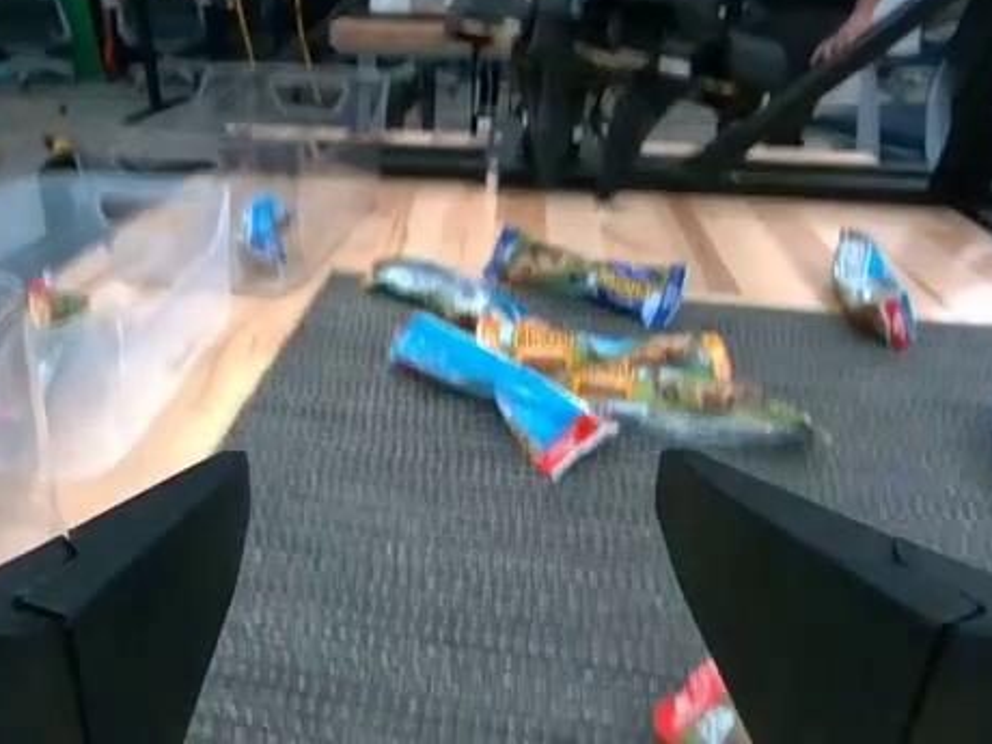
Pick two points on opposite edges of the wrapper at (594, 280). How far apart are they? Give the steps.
Physical size ≈ 13.1 cm
Edge pixels: (492, 257), (681, 300)
Size in pixels = √((681 − 492)² + (300 − 257)²) = 194 px
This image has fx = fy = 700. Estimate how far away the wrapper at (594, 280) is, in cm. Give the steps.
Depth = focal length × physical size / size in pixels = 700 × 13.1 / 194 = 47.3 cm
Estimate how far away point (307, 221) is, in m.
0.47
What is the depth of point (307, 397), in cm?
37.7
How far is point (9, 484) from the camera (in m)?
0.24
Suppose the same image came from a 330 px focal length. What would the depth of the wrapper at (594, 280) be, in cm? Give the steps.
Depth = focal length × physical size / size in pixels = 330 × 13.1 / 194 = 22.3 cm
